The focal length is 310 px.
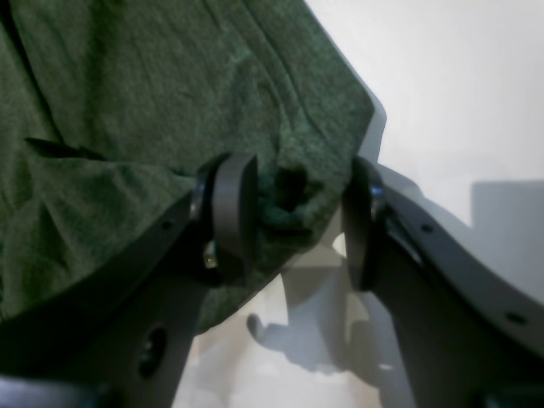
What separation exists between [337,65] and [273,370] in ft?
0.442

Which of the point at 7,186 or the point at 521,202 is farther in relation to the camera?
the point at 7,186

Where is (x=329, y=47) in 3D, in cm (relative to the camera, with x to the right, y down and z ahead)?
(1.9, -5.2, 10.3)

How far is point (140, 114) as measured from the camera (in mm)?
140

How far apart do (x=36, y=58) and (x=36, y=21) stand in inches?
0.69

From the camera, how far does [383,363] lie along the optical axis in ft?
0.401

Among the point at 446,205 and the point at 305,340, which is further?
the point at 305,340

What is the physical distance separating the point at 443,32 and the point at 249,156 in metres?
0.072

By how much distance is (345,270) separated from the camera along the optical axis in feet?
0.399

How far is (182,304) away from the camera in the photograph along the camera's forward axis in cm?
8.1

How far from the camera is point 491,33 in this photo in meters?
0.087

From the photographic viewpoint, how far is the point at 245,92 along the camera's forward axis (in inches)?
4.58

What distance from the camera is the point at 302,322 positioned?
0.135 m

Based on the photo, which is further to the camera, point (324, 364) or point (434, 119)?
point (324, 364)

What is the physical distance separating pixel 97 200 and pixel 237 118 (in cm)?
7.3

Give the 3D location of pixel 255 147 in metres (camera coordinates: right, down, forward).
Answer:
(-0.006, -0.021, 0.118)

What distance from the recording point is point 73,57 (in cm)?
14.9

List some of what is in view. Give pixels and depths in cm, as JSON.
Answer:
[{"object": "t-shirt", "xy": [131, 85], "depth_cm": 14.1}]
